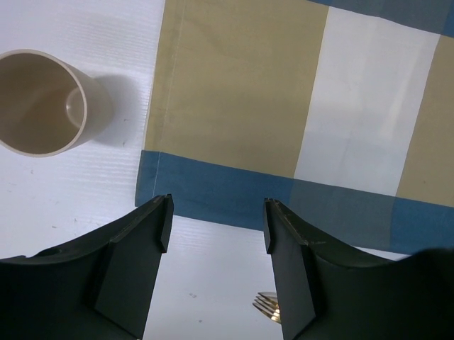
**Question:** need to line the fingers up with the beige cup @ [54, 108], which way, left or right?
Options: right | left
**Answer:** left

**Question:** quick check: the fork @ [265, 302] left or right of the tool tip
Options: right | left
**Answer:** right

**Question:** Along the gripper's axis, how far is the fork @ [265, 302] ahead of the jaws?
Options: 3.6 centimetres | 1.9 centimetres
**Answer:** 1.9 centimetres

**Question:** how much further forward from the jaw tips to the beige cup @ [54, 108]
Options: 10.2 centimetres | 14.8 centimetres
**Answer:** 14.8 centimetres

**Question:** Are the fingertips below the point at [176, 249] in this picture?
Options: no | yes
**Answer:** no

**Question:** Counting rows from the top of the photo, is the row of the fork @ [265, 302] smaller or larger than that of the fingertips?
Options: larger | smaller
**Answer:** larger

